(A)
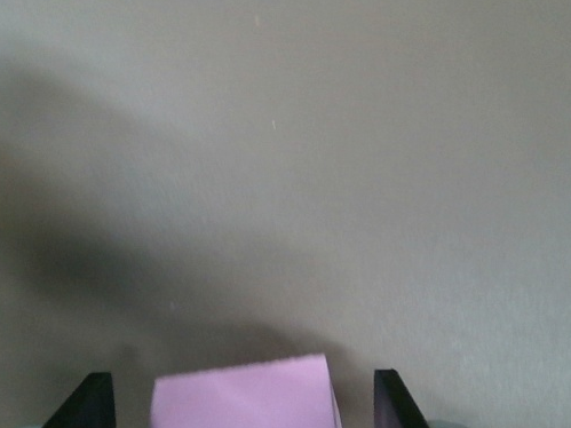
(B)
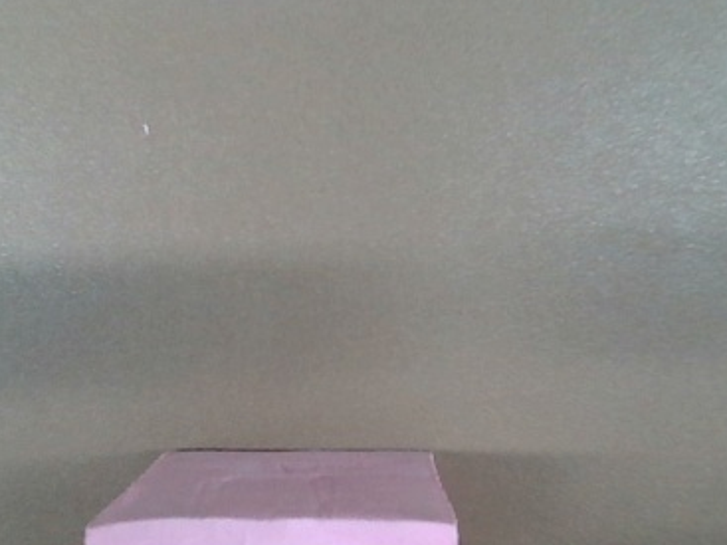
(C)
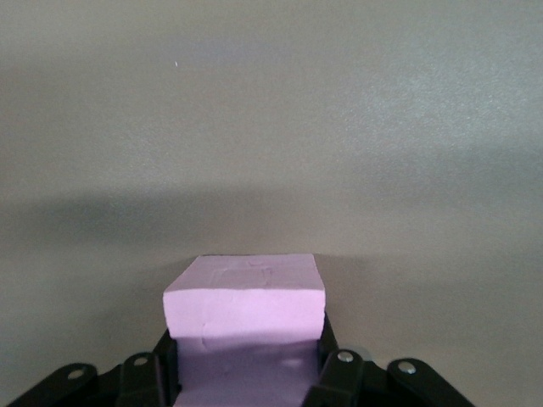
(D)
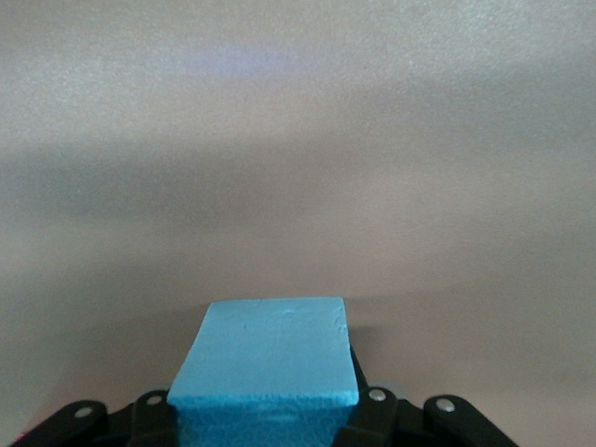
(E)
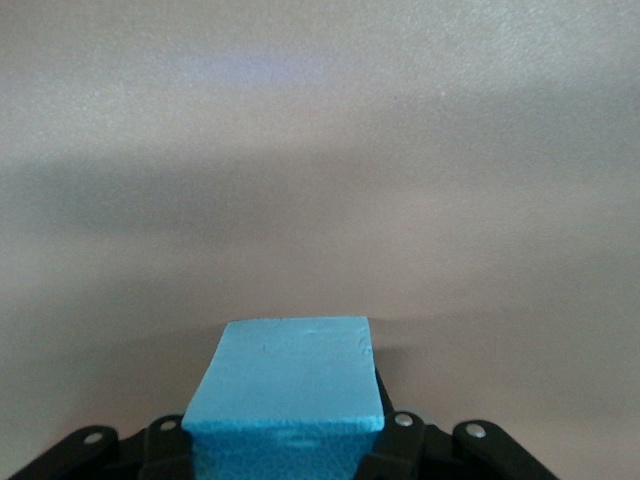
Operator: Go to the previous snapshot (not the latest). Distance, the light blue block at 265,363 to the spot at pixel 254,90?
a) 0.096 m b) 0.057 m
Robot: a
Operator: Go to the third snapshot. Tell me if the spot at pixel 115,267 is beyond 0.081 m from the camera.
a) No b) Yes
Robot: b
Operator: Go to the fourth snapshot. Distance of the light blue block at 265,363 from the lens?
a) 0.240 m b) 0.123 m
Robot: b
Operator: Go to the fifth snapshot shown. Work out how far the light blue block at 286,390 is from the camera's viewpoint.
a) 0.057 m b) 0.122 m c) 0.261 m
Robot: b
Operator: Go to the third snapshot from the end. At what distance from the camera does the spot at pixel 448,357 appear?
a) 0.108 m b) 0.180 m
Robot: b
